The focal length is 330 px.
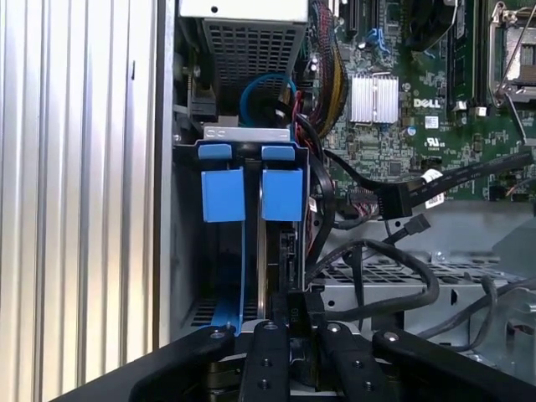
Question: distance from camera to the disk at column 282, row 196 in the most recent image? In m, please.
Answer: Somewhere near 0.169 m.

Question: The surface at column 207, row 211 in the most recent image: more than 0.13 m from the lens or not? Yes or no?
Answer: Yes

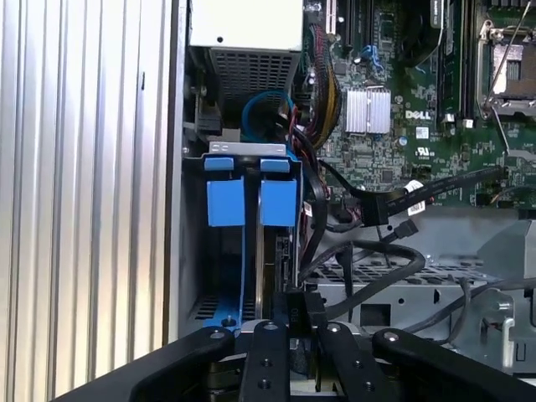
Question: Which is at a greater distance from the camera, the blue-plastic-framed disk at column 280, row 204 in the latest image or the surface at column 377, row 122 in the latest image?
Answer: That would be the surface at column 377, row 122 in the latest image.

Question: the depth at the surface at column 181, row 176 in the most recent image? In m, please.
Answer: The surface at column 181, row 176 in the most recent image sits about 0.176 m away.

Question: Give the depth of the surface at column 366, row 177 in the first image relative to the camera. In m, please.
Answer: Close to 0.314 m.

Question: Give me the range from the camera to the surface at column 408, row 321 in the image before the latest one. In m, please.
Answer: Roughly 0.233 m.

